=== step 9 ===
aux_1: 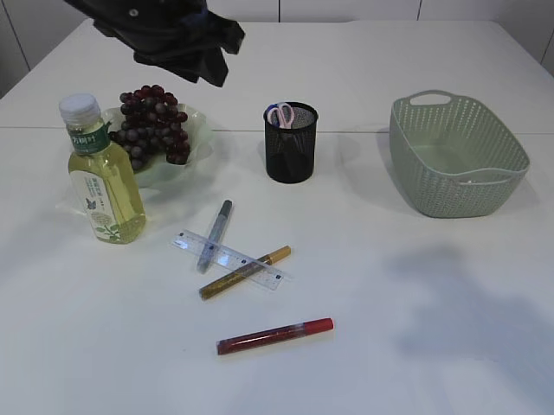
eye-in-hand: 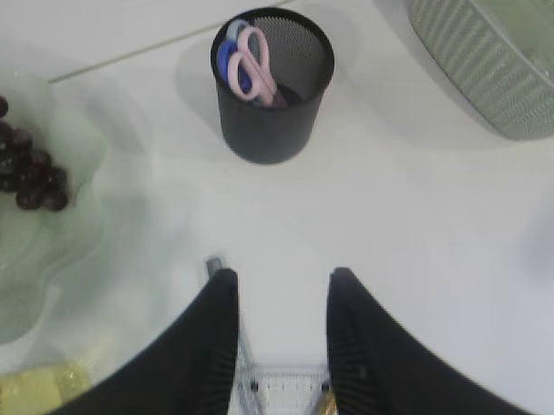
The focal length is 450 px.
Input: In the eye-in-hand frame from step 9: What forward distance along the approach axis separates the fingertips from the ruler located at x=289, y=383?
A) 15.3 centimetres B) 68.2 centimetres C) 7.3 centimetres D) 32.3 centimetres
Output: A) 15.3 centimetres
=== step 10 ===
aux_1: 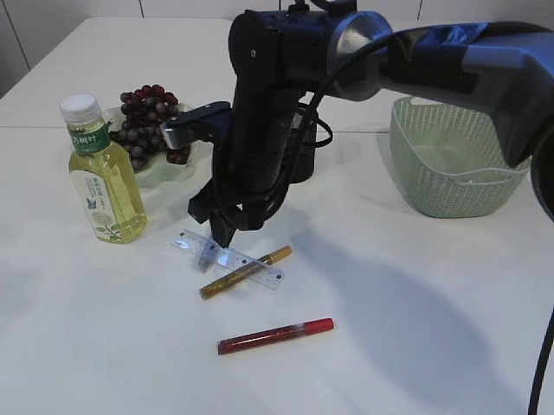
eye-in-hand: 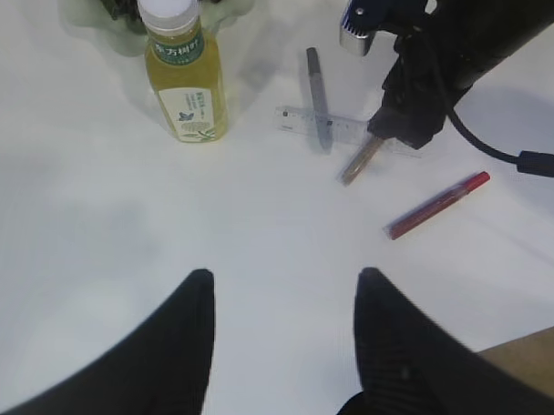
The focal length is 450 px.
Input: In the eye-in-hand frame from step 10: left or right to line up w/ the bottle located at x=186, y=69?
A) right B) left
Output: B) left
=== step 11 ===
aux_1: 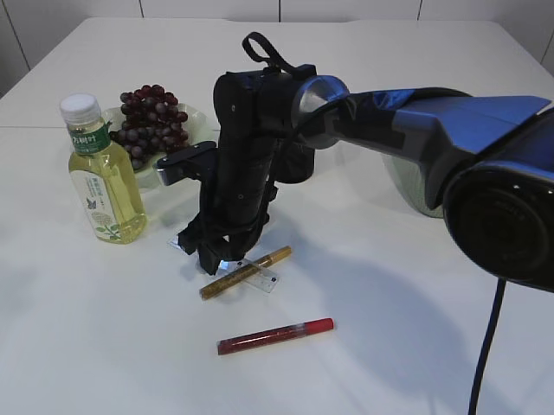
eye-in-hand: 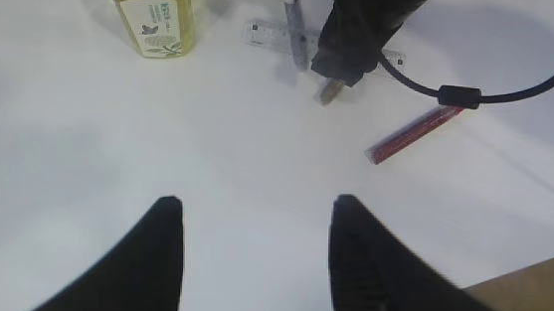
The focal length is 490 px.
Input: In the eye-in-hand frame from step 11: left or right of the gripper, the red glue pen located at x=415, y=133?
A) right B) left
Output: A) right
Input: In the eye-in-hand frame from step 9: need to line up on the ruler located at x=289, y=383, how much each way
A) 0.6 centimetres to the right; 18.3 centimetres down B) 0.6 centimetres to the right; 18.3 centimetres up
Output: A) 0.6 centimetres to the right; 18.3 centimetres down
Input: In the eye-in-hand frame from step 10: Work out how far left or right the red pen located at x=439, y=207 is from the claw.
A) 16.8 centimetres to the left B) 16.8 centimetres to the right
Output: B) 16.8 centimetres to the right
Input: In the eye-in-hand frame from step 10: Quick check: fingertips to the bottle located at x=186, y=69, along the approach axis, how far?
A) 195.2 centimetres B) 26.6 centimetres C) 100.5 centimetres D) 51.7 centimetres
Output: B) 26.6 centimetres
